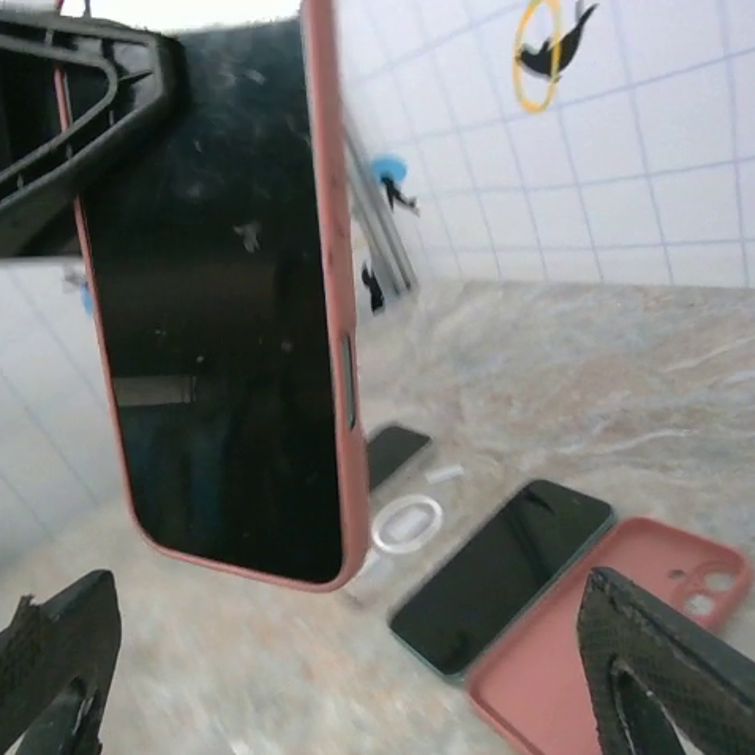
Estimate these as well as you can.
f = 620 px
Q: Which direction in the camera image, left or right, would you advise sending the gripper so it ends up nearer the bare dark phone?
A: Right.
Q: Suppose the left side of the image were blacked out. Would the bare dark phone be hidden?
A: No.
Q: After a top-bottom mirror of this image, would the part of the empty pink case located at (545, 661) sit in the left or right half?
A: Right.
